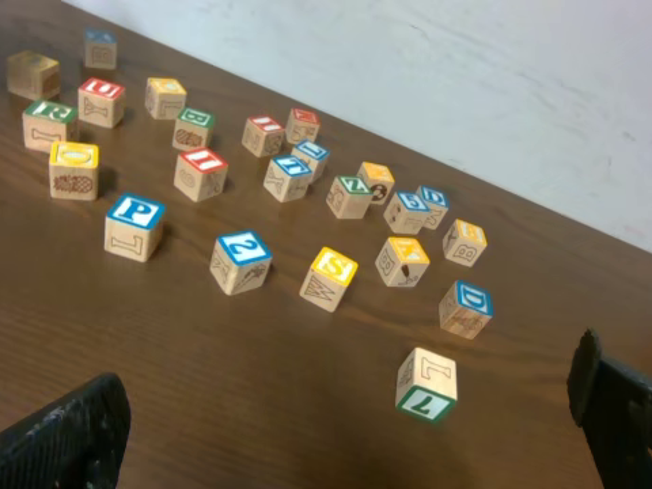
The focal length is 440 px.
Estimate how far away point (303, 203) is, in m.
0.424
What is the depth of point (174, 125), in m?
0.443
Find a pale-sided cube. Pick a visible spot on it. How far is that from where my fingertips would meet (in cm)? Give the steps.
Where the fingertips would meet: at (338, 404), depth ≈ 9.5 cm
Pale-sided cube: at (427, 387), depth ≈ 27.1 cm
Forward = object depth − fingertip depth = 27.1 − 9.5 = 17.6 cm
Right of the fingertips ≈ 5.4 cm
Down from the fingertips ≈ 5.5 cm
Total distance = √(forward² + right² + down²) = √(17.6² + 5.4² + 5.5²) = 19.2 cm
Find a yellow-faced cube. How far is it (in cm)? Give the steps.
Location: (333, 269)
Edge pixels: (315, 304), (340, 255)
Span in the image = √((340 − 315)² + (304 − 255)²) = 55 px
Real span ≈ 4.1 cm
Depth = focal length × real span / span in the image = 440 × 4.1 / 55 = 32.8 cm
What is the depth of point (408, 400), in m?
0.282
